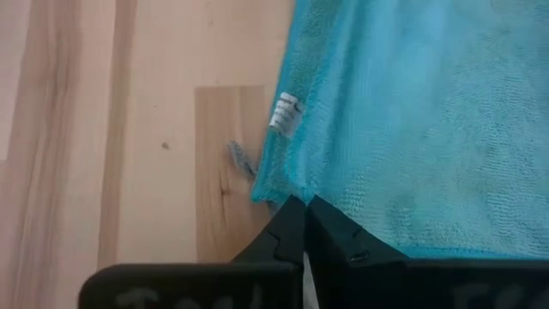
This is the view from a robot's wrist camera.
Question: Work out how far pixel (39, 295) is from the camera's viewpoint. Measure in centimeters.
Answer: 11.8 centimeters.

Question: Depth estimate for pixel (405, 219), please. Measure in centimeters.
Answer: 14.3 centimeters.

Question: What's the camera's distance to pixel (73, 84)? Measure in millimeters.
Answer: 144 millimeters.

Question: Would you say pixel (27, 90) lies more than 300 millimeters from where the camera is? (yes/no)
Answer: No.

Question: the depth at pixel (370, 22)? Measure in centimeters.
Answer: 16.8 centimeters.

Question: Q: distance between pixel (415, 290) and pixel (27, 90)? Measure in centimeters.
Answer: 18.5 centimeters.

